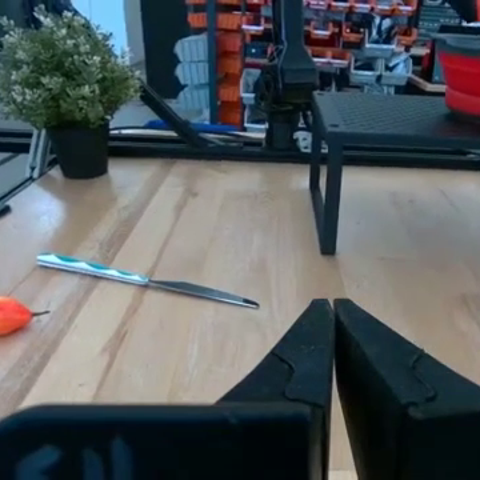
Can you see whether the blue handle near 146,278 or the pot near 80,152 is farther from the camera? the pot
